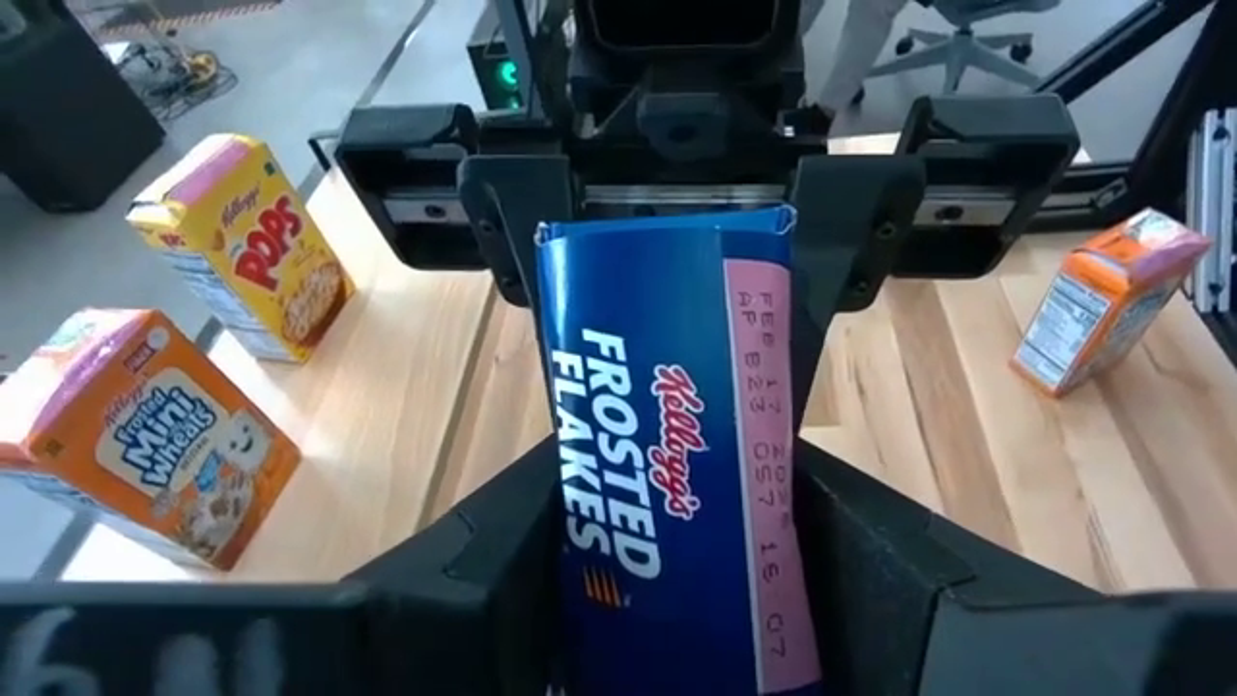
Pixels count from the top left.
**Is the 7 in finger gap wide enough to fit the yellow cereal box @ (221, 215)?
a) No
b) Yes**
b)

**With the yellow cereal box @ (221, 215) as the fixed target, is the orange box @ (140, 441) moved down or up in the image?
a) up
b) down**
a)

